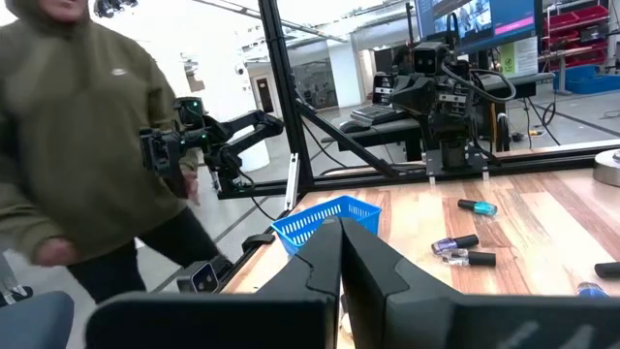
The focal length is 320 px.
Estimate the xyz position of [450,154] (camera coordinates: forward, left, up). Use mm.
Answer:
(688, -311, 47)

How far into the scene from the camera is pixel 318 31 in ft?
14.912

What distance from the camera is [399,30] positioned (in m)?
4.505

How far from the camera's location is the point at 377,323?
0.064m

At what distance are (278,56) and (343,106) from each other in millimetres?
4061

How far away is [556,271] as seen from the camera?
35.9 cm

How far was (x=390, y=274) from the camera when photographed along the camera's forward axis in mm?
65

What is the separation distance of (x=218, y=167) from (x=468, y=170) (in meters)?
0.656

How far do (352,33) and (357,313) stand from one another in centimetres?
499.0

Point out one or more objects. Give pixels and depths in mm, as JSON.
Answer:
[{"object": "olive hoodie", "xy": [88, 145], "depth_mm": 671}]

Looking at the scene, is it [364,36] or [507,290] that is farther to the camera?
[364,36]

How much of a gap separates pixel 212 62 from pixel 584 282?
12.794 ft

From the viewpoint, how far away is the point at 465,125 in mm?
654

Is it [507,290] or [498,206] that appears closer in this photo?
[507,290]

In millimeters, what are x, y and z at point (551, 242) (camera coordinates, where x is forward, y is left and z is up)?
(412, -321, -88)

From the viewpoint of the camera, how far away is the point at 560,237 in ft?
1.367

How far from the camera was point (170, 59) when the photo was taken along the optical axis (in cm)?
380.4

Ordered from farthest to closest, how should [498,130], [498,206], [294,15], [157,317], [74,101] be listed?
[294,15], [498,130], [74,101], [498,206], [157,317]
